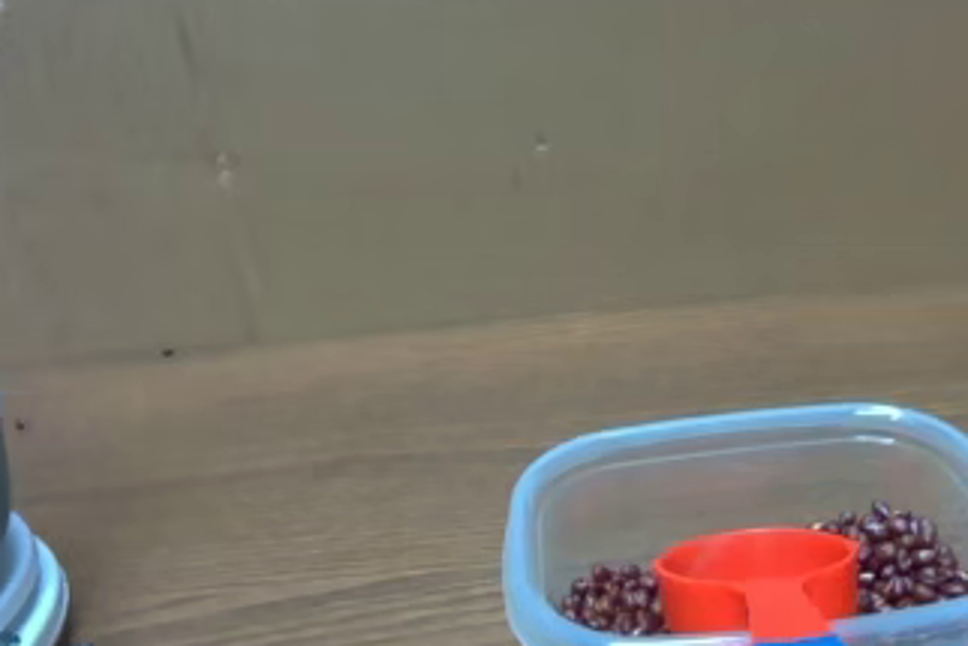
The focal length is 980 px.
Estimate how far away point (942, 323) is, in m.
0.58
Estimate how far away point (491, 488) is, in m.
0.46
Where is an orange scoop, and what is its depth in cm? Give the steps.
Location: (792, 590)
Edge pixels: (659, 584), (855, 584)
Size in the image = 855 − 659 = 196 px
Physical size ≈ 5.8 cm
Distance = focal length × physical size / size in the image = 980 × 5.8 / 196 = 29.0 cm
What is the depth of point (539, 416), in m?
0.52
